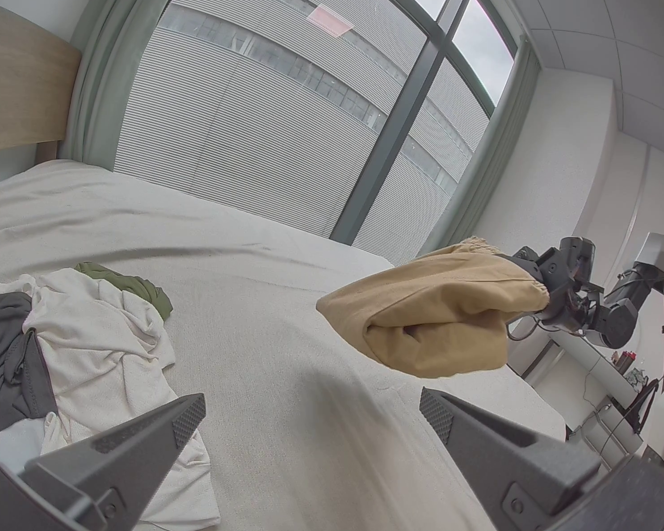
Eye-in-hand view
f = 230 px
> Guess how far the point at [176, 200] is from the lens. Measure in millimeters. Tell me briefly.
The distance from the camera to the point at [176, 200] is 727 mm.
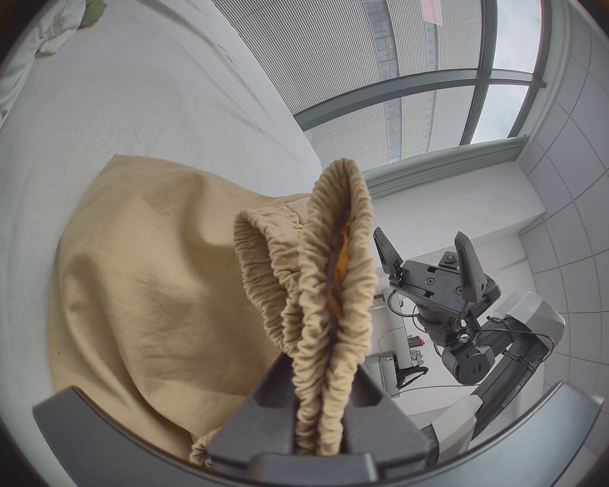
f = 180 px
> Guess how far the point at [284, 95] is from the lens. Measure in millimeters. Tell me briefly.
The distance from the camera to the point at [284, 95] is 990 mm.
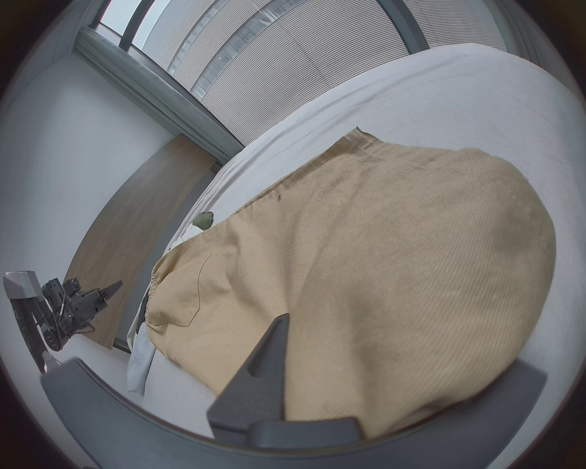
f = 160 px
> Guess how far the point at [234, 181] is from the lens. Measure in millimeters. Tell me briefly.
The distance from the camera to the point at [234, 181] is 505 mm.
